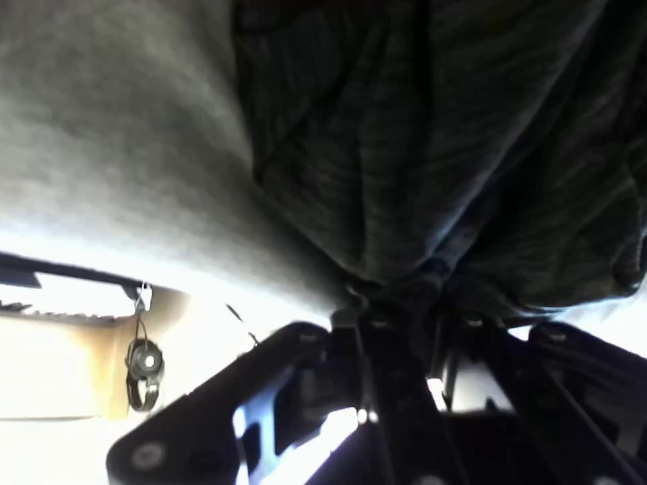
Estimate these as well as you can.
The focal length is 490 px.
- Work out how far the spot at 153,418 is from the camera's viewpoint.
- 3.6 in.
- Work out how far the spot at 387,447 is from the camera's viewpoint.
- 3.0 in.
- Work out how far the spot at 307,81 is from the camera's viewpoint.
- 4.5 in.
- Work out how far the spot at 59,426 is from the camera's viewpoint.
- 63.2 in.
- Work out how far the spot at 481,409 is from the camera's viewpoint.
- 3.9 in.
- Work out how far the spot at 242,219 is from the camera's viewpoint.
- 5.3 in.
